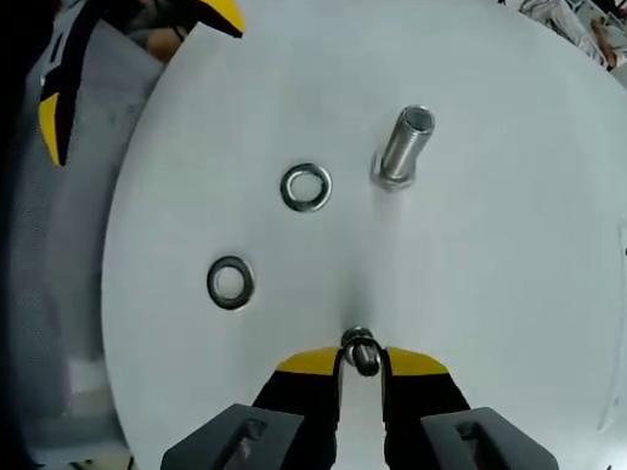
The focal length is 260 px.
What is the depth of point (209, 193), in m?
0.167
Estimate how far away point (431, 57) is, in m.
0.208
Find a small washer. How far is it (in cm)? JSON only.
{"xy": [298, 205], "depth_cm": 16.8}
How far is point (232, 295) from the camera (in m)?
0.154
